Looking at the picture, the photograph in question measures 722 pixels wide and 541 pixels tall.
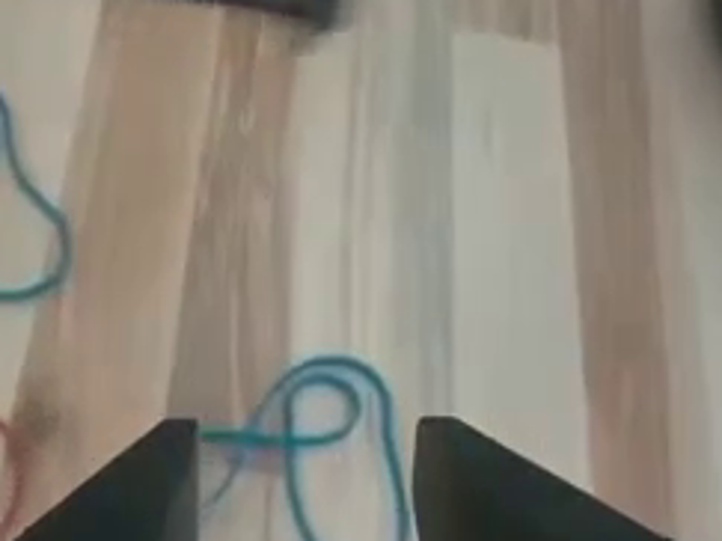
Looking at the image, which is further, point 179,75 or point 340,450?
point 179,75

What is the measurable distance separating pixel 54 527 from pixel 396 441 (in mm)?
225

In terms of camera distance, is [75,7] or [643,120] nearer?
[75,7]

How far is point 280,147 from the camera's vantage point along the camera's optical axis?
0.33m

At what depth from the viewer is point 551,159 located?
361 mm

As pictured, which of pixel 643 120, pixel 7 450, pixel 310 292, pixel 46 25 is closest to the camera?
pixel 7 450

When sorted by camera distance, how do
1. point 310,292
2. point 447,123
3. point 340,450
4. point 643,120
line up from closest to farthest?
point 340,450, point 310,292, point 447,123, point 643,120

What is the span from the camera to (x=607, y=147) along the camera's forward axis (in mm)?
370

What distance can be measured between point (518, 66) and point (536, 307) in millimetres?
101

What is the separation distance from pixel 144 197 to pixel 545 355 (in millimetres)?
139

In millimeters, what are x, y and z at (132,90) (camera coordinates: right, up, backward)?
(-80, 62, -328)

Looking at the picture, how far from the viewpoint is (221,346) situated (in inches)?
11.51

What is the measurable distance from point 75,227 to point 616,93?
211 millimetres

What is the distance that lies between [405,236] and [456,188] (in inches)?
1.13

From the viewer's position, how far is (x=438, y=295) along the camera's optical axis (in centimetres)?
32.2

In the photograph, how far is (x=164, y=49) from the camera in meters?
0.34

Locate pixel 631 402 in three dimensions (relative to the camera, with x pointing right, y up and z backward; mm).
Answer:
(84, -42, -322)

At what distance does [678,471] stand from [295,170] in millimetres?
155

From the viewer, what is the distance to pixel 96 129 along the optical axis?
1.037ft

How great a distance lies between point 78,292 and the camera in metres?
0.29

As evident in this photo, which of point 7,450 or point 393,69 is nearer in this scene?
point 7,450

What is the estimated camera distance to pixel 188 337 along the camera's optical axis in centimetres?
29.1

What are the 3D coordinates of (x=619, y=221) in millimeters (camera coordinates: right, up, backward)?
(89, 17, -356)
